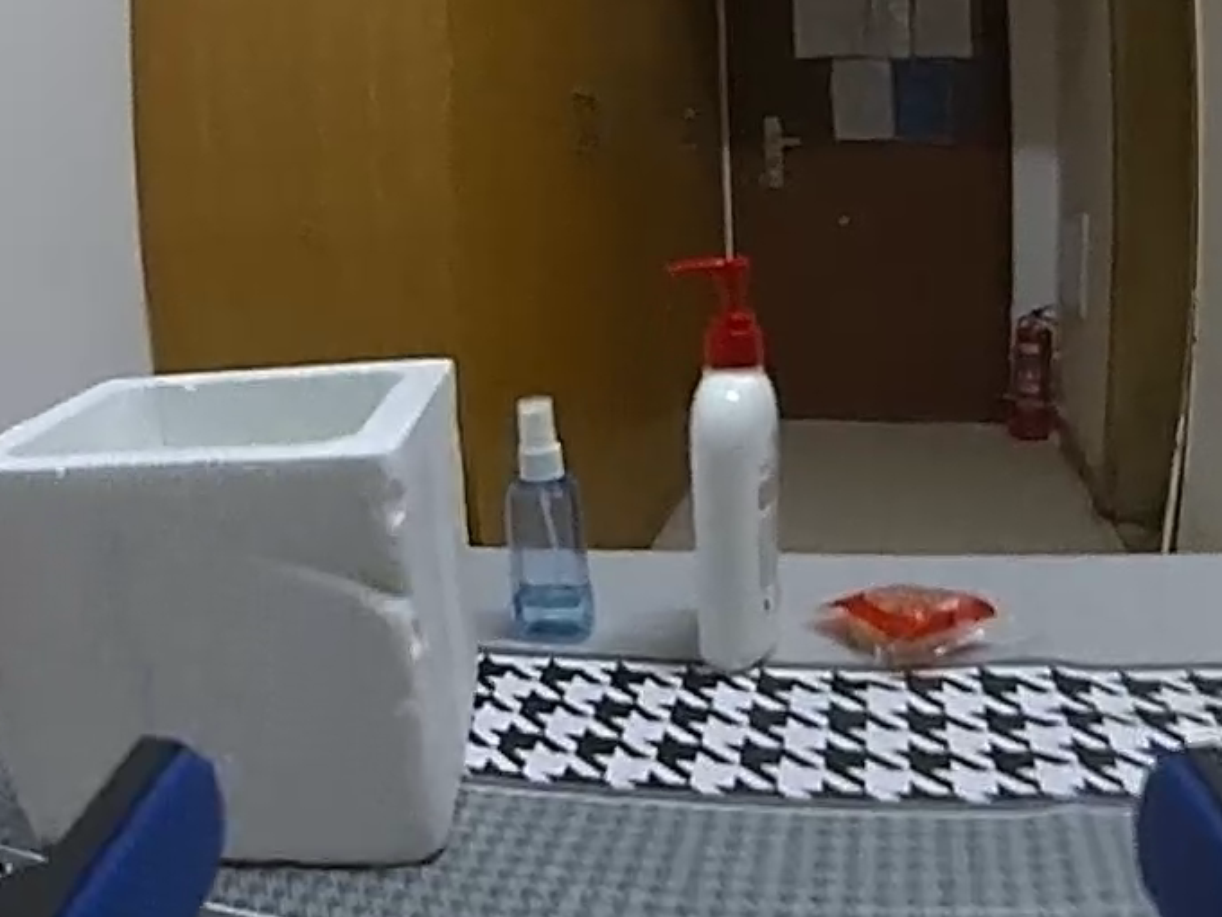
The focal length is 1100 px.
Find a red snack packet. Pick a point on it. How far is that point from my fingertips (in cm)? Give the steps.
Where the fingertips would meet: at (686, 736), depth ≈ 12.9 cm
Red snack packet: at (899, 624), depth ≈ 53.6 cm
Ahead = object depth - fingertip depth = 53.6 - 12.9 = 40.7 cm
Right of the fingertips ≈ 11.0 cm
Down from the fingertips ≈ 5.9 cm
Distance = √(ahead² + right² + down²) = √(40.7² + 11.0² + 5.9²) = 42.6 cm
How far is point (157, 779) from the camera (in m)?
0.10
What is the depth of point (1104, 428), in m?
2.91
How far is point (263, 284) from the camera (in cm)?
166.2
